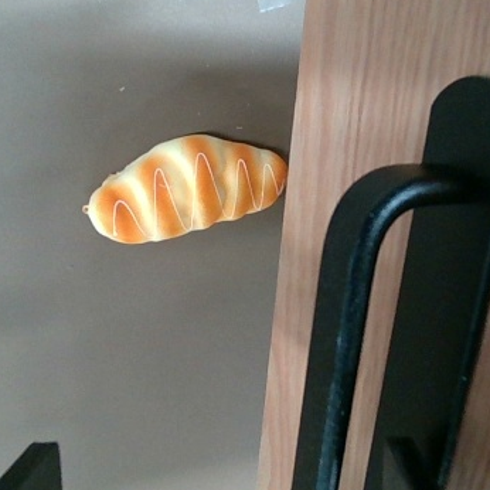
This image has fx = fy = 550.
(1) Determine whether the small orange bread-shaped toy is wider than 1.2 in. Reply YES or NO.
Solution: YES
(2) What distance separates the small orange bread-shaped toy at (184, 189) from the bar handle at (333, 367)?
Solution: roughly 9.1 in
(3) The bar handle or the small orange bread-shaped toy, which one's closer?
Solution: the bar handle
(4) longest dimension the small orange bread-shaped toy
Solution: roughly 5.3 in
